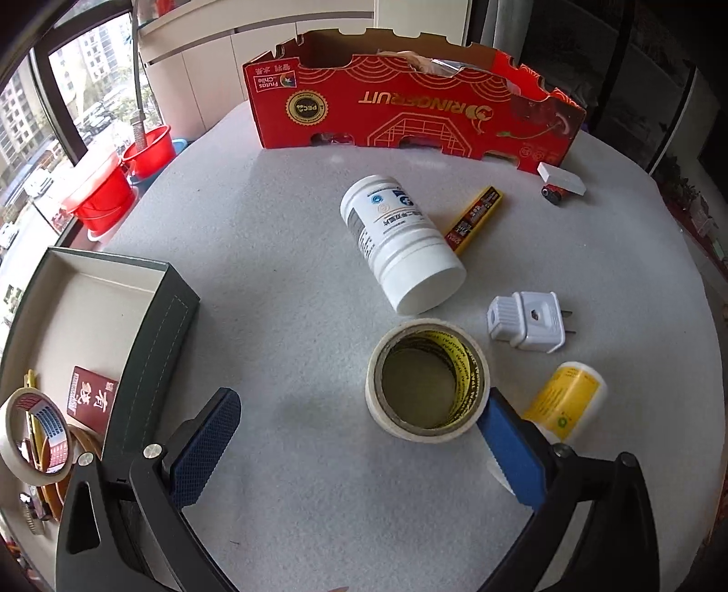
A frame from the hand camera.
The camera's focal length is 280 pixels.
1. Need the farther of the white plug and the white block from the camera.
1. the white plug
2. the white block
2.
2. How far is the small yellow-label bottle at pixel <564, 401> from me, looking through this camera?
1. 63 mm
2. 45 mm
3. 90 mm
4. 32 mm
3.
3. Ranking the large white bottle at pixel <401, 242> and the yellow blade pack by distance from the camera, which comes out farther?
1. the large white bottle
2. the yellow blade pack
2.
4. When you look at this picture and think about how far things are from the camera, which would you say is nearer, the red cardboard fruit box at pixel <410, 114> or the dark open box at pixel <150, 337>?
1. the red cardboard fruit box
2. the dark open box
2.
